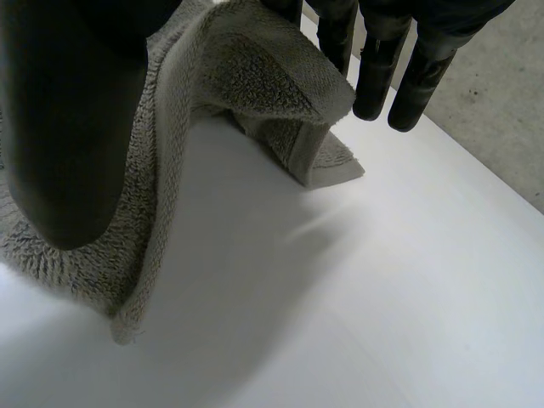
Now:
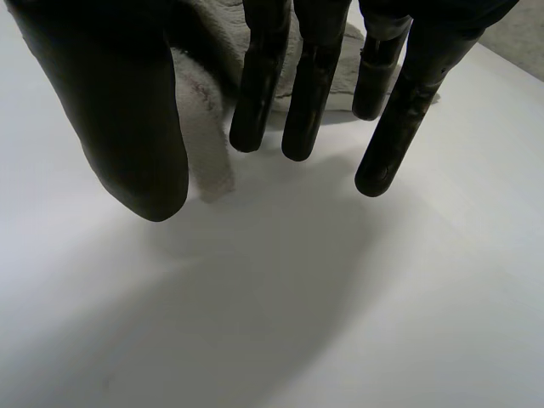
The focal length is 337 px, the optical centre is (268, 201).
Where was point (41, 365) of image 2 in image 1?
out of view
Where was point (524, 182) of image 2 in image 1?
[439, 274]
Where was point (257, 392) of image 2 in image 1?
out of view
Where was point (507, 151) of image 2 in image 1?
[426, 235]
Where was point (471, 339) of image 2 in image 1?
out of view
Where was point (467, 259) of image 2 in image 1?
[376, 395]
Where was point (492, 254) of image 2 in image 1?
[402, 382]
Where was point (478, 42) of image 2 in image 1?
hidden
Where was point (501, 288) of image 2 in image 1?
out of view
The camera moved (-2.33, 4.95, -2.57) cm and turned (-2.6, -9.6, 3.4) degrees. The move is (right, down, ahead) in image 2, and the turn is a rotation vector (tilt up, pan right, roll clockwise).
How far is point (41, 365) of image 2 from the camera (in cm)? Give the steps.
Match in image 1: out of view, so can't triangulate
Estimated depth ~ 10.2 cm
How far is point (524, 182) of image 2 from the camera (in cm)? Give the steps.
Match in image 1: (439, 274)
Lens distortion: small
Corrected for the turn = (439, 274) rotated by (2.6, 9.6, -3.4) degrees = (520, 252)
Parallax in y = 252 - 182 = 70 px
Pixels from centre = 252 - 201 = 51 px
Depth = (focal length * move down - pixels from centre * move ahead) / parallax = (337 * 4.95 - 51 * (-2.57)) / 70 = (1668.15 - (-131.07)) / 70 = 1799.22 / 70 = 25.7 cm
